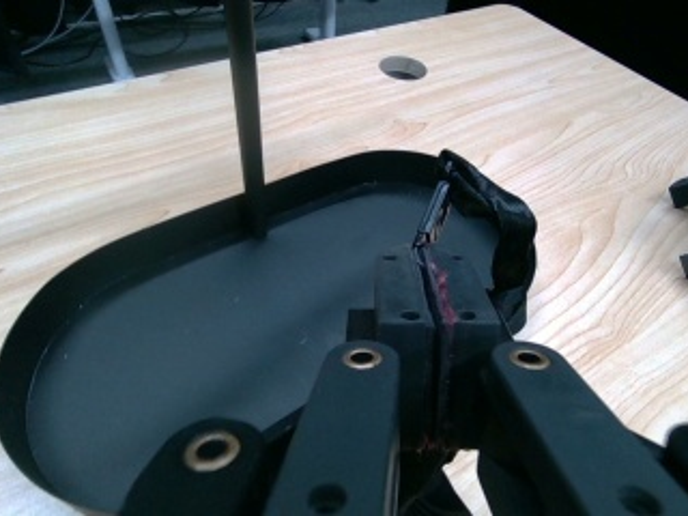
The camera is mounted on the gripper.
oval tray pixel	(132,252)
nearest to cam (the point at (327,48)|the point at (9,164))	point at (9,164)
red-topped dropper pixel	not in this picture
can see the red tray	NO
